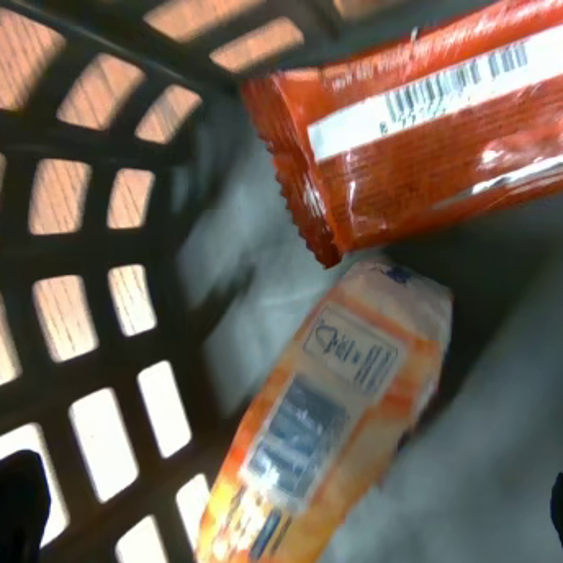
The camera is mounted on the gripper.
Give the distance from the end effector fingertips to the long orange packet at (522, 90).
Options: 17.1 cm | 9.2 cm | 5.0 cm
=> 9.2 cm
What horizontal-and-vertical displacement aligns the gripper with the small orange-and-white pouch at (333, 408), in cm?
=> Right 0.8 cm, then up 0.4 cm.
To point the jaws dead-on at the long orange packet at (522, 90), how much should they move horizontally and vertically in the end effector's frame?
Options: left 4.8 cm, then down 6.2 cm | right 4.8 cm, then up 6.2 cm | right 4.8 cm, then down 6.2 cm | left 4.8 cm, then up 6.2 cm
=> right 4.8 cm, then up 6.2 cm
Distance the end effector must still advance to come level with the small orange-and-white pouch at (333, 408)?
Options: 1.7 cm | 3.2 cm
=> 1.7 cm
